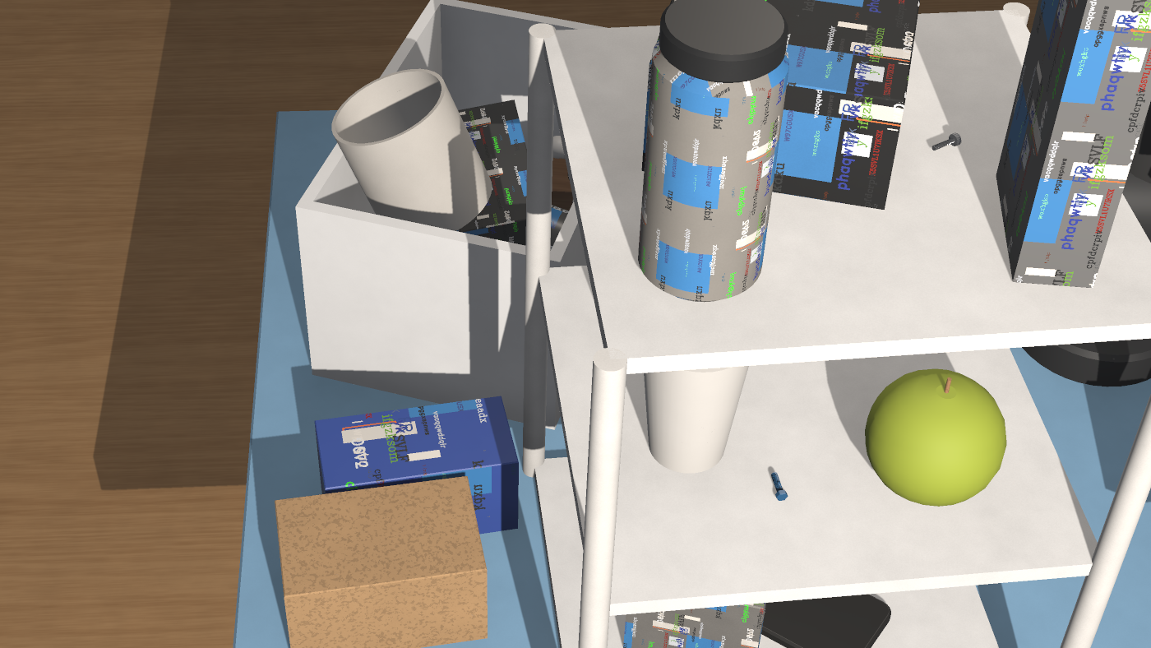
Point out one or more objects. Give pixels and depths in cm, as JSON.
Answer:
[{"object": "bolt", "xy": [778, 488], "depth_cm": 102.9}, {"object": "mug", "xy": [416, 159], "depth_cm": 126.7}]

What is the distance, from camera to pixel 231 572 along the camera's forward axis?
2251 mm

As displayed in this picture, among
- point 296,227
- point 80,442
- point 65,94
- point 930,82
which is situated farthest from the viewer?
point 65,94

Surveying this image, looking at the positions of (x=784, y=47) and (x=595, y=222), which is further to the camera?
(x=595, y=222)

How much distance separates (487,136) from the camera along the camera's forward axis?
139.5 cm

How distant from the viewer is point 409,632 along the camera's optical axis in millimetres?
1171

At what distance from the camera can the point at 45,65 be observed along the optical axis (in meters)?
3.08

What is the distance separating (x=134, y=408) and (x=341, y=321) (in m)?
1.23

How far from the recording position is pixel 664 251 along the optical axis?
33.51 inches

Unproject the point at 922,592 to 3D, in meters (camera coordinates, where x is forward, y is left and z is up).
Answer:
(1.221, -0.243, -0.188)

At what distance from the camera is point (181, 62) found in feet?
10.16

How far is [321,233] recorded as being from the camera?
1.27 m

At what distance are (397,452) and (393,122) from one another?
0.905 feet

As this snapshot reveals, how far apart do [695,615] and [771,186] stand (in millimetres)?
392

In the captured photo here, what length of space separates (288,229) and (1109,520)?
0.79m

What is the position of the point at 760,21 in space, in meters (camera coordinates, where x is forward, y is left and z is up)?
(0.791, -0.084, 0.137)

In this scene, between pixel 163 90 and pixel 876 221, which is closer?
pixel 876 221

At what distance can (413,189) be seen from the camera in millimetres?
1282
